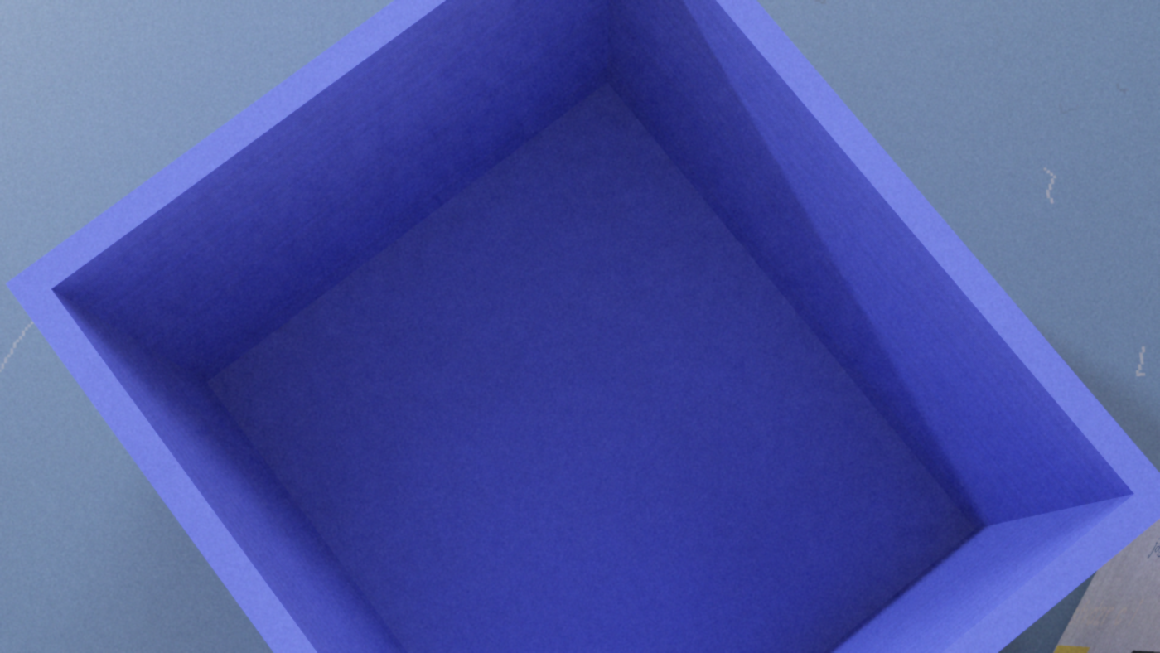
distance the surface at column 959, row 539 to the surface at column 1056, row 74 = 90 millimeters
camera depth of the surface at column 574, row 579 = 270 millimeters
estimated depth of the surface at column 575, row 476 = 273 millimeters
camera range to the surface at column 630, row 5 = 240 millimeters
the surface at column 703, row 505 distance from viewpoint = 272 millimeters
